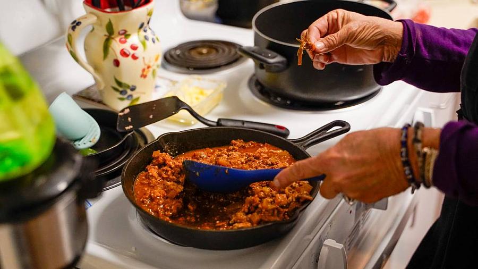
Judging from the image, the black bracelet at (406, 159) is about 0.079 m long.
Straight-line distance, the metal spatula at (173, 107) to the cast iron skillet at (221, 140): 0.114 m.
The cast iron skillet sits 1.126 m from the camera.
